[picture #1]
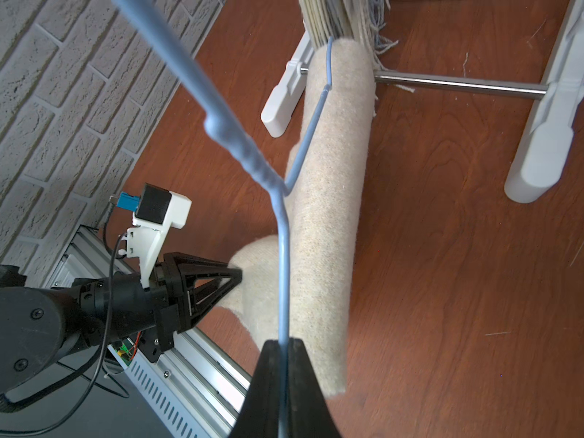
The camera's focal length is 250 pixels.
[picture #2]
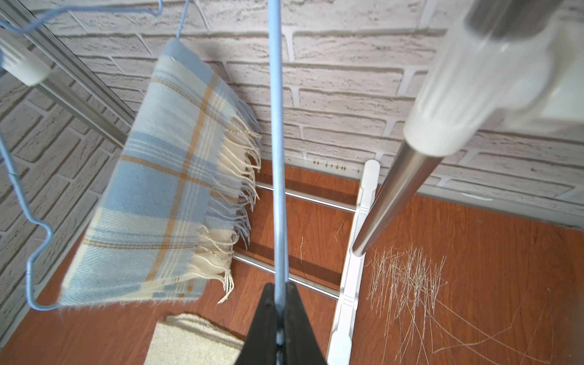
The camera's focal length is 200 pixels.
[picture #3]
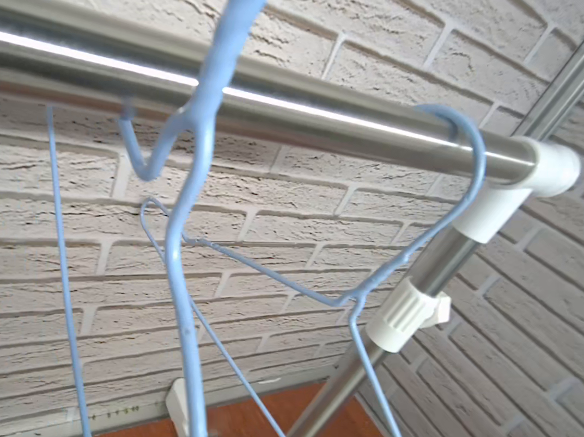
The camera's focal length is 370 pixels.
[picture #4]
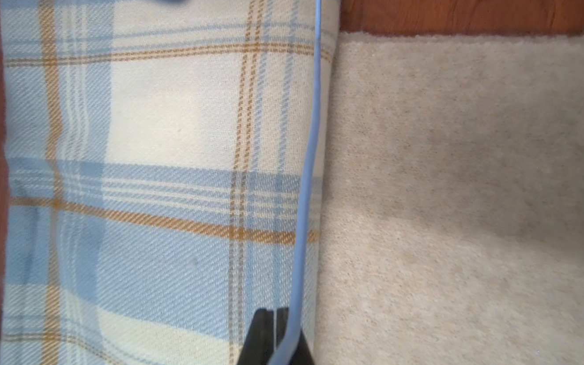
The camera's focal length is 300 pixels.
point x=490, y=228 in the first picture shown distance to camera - 31 cm
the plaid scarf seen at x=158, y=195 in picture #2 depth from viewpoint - 27 cm
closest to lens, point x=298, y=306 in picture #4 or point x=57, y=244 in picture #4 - point x=298, y=306 in picture #4
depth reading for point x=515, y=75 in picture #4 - 18 cm
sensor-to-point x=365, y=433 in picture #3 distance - 70 cm
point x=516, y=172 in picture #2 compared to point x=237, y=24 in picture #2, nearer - point x=237, y=24 in picture #2
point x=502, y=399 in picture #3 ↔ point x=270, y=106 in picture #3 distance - 71 cm
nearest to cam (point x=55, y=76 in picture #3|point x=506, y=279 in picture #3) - point x=55, y=76 in picture #3
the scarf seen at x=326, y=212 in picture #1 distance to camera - 25 cm
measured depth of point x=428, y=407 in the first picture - 28 cm
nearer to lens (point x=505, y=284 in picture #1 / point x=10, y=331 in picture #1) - point x=10, y=331 in picture #1
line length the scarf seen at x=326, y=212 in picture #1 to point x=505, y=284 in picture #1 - 23 cm
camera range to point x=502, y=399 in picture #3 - 67 cm
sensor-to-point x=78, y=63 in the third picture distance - 8 cm
